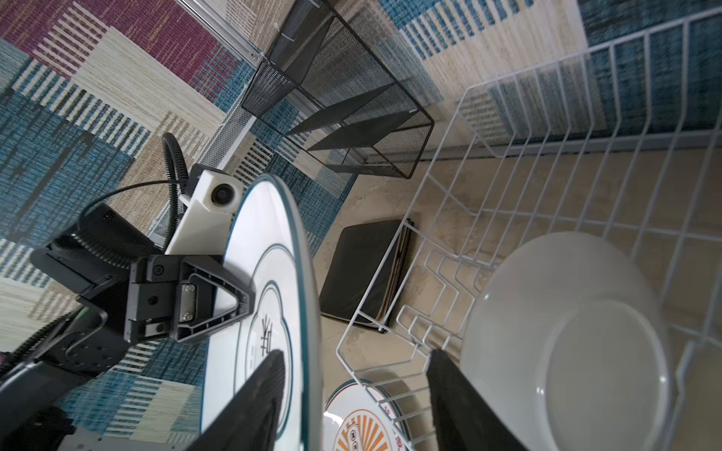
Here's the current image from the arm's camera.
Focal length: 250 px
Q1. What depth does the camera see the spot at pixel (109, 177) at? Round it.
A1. 23 in

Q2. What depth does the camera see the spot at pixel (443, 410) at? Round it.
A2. 3 in

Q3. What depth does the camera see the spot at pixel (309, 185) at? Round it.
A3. 33 in

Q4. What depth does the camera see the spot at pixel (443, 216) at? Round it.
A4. 19 in

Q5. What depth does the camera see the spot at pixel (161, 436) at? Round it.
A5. 28 in

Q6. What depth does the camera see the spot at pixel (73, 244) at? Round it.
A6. 9 in

